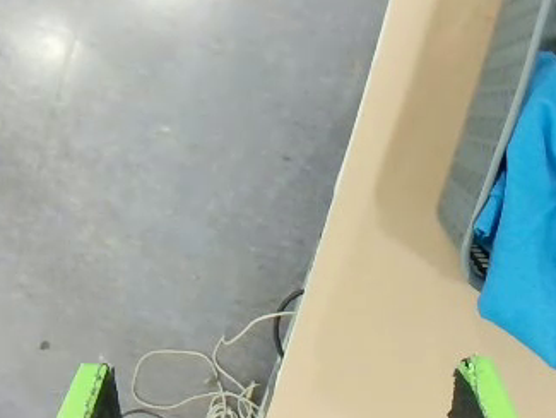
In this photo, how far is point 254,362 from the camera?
140.0cm

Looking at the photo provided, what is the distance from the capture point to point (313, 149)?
4.299 feet

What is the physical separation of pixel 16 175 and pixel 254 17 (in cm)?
65.6

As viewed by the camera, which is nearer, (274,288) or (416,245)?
(416,245)

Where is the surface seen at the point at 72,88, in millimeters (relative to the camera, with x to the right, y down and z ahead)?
(-459, -267, 1317)

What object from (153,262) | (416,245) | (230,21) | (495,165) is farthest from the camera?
(153,262)

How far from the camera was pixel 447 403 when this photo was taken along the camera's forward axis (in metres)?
0.488

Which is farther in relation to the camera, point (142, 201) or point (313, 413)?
point (142, 201)

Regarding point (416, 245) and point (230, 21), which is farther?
point (230, 21)

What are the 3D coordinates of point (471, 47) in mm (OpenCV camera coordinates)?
(144, -118, 434)

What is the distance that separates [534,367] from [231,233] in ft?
3.058

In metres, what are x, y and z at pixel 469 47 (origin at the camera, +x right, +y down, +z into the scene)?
(0.142, -0.118, 0.434)

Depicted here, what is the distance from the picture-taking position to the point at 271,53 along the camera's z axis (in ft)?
4.201

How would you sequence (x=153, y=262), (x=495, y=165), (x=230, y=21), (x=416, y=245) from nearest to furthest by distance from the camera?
(x=495, y=165), (x=416, y=245), (x=230, y=21), (x=153, y=262)

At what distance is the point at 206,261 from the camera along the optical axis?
1.366 meters

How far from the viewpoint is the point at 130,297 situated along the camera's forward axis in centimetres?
139.1

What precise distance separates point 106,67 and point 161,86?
13.3 cm

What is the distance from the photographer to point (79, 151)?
1.340 metres

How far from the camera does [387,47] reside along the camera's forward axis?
0.435m

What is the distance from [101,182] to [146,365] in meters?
0.444

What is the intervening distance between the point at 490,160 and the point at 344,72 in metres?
0.982

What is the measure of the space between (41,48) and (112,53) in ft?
0.567

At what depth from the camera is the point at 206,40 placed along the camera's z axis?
1.283 m
